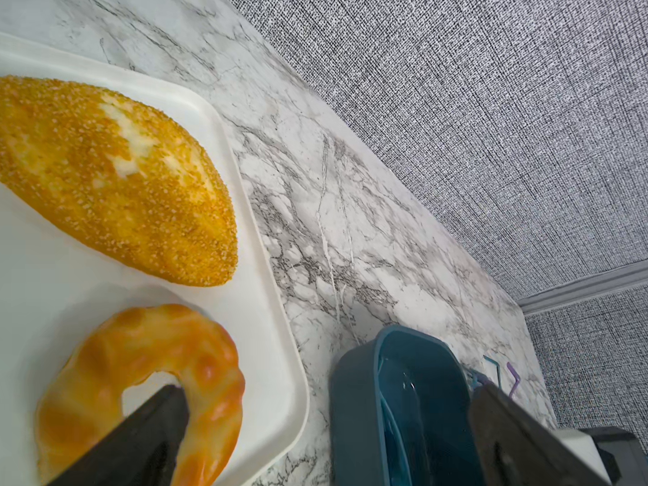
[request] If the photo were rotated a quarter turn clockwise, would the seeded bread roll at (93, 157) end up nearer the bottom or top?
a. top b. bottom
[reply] a.
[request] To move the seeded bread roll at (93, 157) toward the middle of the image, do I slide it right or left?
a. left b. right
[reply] b.
